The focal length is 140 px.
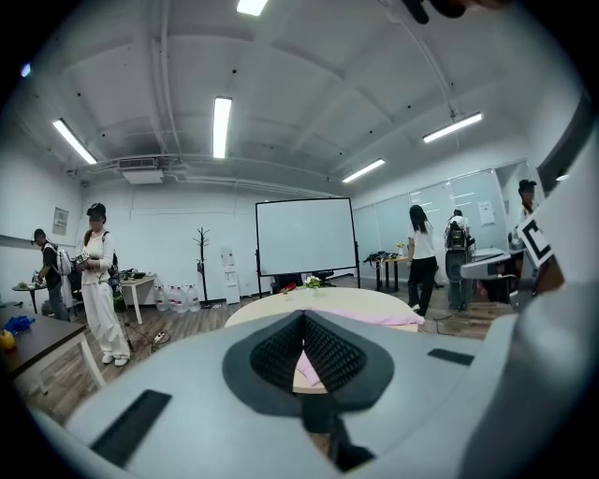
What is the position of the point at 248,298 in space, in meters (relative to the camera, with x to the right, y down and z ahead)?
(-1.219, 1.368, 3.119)

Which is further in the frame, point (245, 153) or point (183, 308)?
point (245, 153)

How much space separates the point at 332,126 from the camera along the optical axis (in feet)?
8.54

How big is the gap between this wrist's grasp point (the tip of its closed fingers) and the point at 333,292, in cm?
104.6

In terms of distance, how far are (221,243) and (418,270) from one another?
12.216 ft

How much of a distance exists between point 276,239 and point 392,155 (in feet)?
13.58

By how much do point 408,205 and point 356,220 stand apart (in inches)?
71.40

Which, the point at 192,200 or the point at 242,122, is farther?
the point at 192,200

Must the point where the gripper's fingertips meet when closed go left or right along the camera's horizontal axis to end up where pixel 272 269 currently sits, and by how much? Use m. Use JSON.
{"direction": "left", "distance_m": 0.322}

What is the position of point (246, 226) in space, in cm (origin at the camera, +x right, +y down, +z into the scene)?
(-131.2, -36.6, 335.4)

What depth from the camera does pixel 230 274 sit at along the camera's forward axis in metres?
2.93

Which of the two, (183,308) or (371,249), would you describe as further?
(371,249)

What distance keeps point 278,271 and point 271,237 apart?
414mm

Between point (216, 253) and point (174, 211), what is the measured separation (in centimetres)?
140.8

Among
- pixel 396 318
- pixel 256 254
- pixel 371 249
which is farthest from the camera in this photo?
pixel 371 249

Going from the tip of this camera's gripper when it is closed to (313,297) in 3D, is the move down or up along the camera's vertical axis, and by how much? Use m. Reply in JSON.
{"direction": "down", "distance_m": 0.356}

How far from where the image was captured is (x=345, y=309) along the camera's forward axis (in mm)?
716

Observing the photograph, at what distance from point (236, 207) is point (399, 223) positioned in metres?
4.28

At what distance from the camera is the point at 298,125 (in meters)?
2.54

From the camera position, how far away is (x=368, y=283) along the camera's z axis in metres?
3.74

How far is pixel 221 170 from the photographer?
303.3 cm

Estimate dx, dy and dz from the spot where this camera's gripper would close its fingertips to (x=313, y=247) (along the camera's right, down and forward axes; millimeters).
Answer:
(150, 16, 1550)

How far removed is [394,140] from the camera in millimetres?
2685

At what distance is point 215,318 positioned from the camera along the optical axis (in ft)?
6.83

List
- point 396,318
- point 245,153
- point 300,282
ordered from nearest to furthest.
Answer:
1. point 396,318
2. point 300,282
3. point 245,153

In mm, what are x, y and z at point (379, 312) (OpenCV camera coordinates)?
(399, 353, 609)

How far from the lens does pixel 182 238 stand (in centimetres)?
258.9
